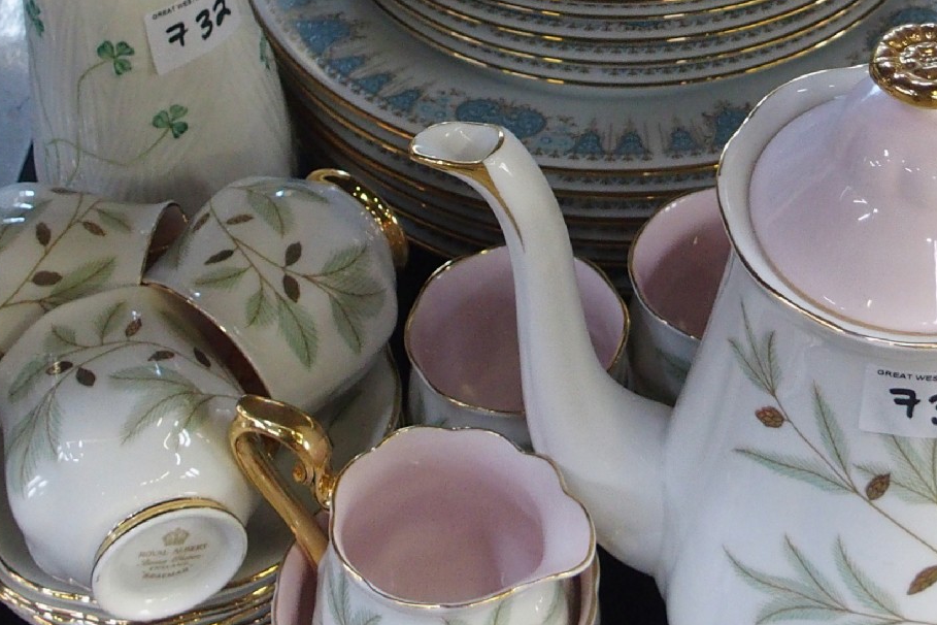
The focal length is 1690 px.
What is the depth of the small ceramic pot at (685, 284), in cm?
57.7
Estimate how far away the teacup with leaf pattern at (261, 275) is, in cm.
57.1
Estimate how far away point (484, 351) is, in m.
0.608
